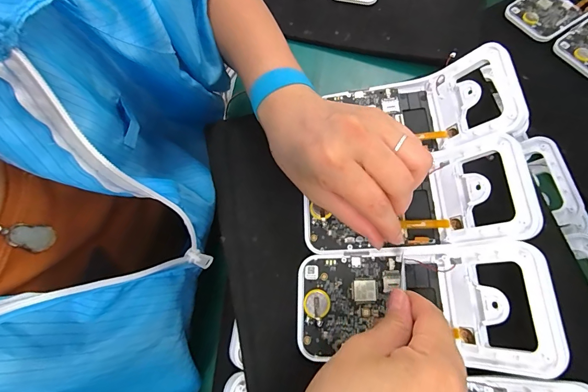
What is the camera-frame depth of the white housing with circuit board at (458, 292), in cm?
24.8
